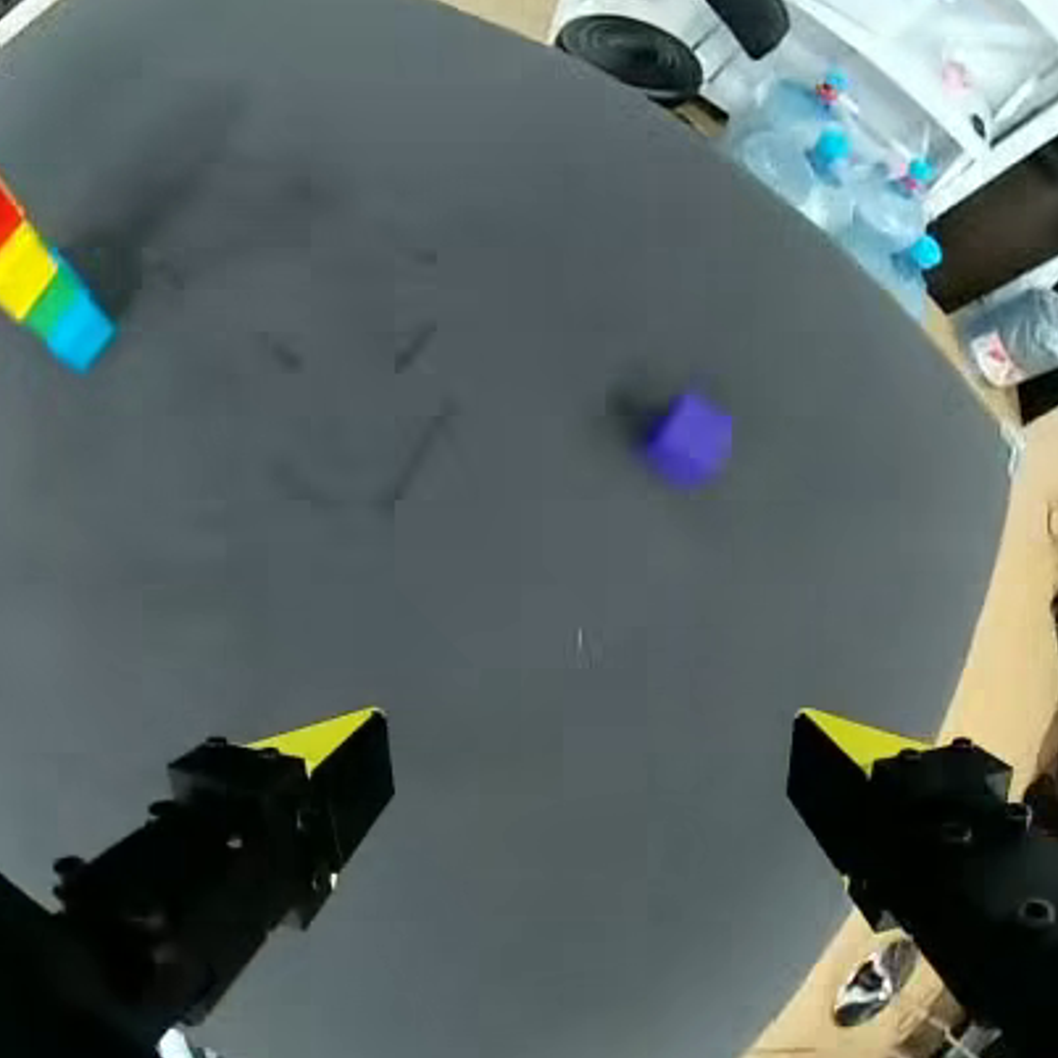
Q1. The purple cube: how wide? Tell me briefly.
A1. Approximately 35 millimetres.

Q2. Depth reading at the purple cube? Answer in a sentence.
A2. I'd say 249 millimetres.

